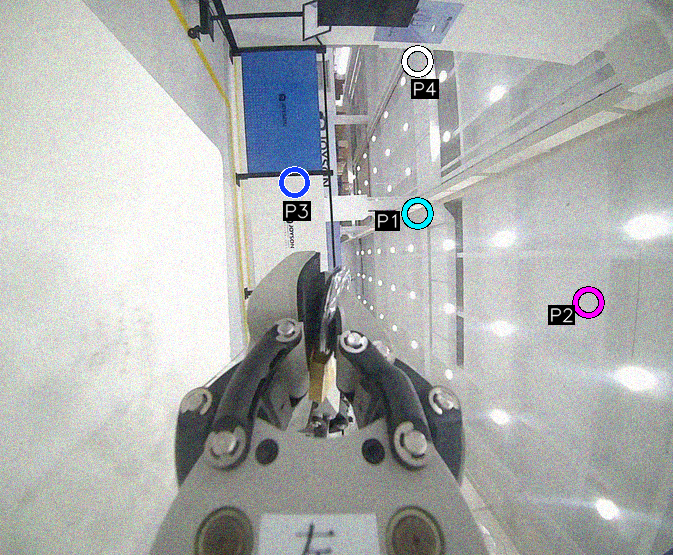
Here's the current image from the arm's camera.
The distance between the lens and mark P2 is 4.5m.
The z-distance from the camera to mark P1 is 8.4m.
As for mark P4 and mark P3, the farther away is mark P4.
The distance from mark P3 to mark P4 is 6.8m.
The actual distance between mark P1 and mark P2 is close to 5.1m.
